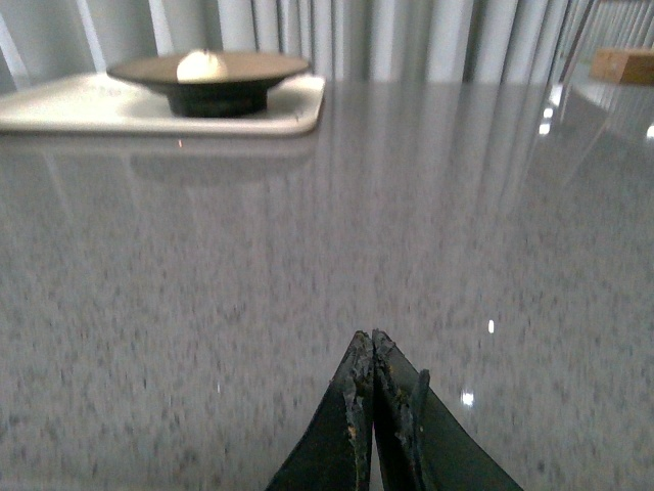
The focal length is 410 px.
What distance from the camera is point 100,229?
24.2 cm

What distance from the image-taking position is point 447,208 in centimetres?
27.0

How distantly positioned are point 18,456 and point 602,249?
27.8 cm

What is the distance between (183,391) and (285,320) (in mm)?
50

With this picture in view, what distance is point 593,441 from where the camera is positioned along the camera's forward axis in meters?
0.129

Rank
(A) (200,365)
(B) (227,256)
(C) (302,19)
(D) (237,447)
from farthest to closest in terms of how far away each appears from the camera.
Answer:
(C) (302,19), (B) (227,256), (A) (200,365), (D) (237,447)

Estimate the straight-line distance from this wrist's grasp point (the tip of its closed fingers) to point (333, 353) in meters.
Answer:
0.062

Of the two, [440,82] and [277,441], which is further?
[440,82]

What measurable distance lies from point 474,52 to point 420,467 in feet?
2.411

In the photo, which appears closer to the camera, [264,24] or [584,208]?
[584,208]

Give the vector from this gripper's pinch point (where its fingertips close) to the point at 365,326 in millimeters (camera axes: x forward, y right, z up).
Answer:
(73, 8, -10)

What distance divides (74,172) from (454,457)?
1.156 ft

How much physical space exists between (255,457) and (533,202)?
24.7 cm

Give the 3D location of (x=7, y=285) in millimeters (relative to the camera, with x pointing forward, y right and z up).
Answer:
(195, -154, -17)

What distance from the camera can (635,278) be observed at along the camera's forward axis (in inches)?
8.02

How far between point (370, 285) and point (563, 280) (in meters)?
0.098

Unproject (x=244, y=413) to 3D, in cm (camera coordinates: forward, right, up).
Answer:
(13.7, -2.8, -5.5)

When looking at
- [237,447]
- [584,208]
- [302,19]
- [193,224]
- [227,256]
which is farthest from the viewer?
[302,19]

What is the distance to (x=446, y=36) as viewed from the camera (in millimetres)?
640

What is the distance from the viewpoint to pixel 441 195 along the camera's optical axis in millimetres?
288

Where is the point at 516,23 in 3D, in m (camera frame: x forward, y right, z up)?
(0.622, 0.292, 0.351)

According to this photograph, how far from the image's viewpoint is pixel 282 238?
9.22 inches

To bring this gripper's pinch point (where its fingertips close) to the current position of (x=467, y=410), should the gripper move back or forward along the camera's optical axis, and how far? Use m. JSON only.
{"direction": "forward", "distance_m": 0.038}

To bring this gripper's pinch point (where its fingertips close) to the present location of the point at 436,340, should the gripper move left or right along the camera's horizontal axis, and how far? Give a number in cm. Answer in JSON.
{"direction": "right", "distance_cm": 3.7}

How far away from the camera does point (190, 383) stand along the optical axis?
0.147 meters

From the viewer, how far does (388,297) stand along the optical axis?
190 millimetres
